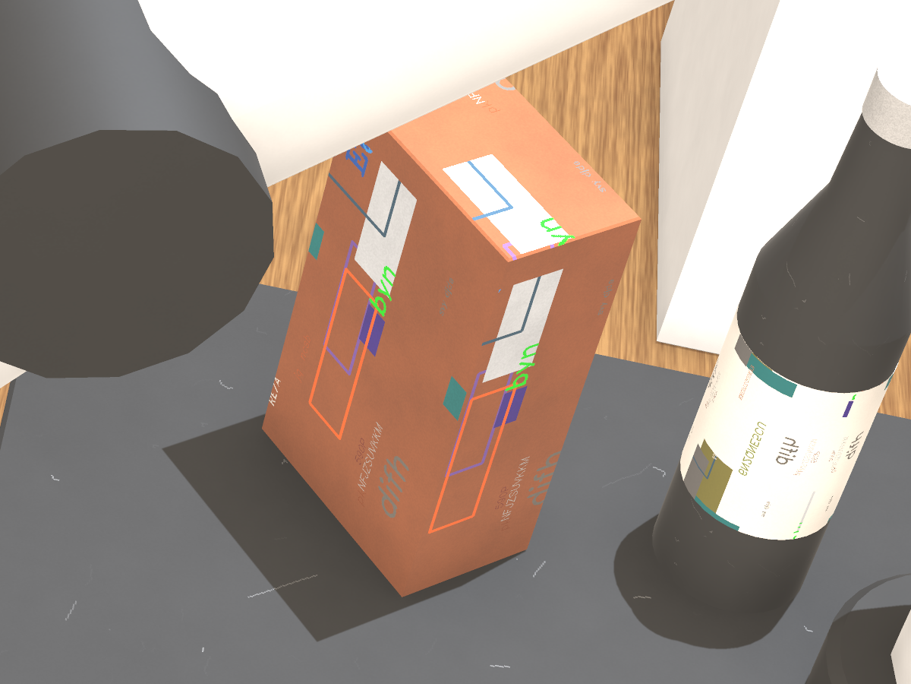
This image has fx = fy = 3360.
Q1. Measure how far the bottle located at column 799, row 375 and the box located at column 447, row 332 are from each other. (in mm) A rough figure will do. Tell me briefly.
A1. I'd say 126 mm.

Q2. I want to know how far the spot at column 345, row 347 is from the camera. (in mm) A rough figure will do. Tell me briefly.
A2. Approximately 1199 mm.

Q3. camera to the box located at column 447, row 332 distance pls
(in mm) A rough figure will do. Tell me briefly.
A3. It's 1145 mm away.

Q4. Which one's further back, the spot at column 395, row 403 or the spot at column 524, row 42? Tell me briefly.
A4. The spot at column 395, row 403, it's more distant.

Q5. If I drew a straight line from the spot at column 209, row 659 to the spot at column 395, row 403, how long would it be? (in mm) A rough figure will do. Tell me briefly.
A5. The distance is about 110 mm.

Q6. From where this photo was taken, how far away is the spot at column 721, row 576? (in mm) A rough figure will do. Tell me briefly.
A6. 1237 mm from the camera.

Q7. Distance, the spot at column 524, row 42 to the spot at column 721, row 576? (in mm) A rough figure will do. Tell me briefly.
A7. They're about 426 mm apart.

